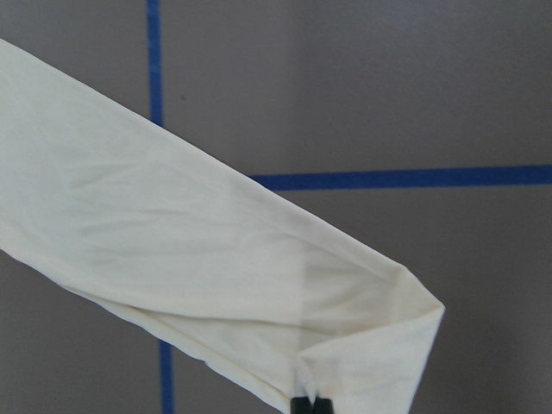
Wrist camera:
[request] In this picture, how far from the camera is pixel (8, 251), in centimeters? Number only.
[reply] 32.5
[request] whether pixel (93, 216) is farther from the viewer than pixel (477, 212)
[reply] yes
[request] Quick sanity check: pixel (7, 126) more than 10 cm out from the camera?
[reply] yes
